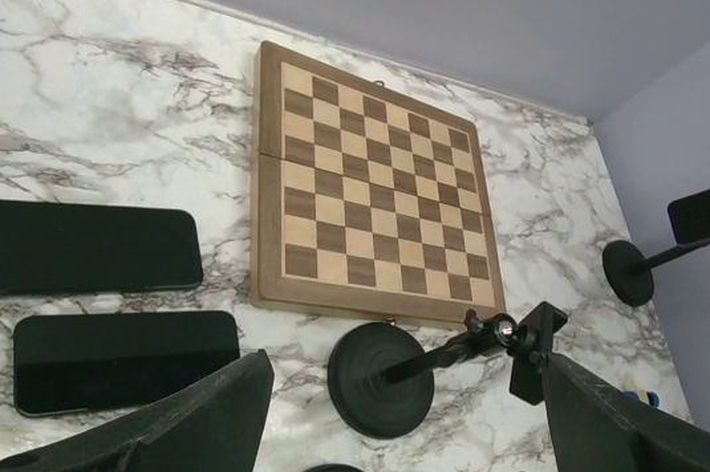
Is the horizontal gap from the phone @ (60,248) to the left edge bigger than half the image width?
no
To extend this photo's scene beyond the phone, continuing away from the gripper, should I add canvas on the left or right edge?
left
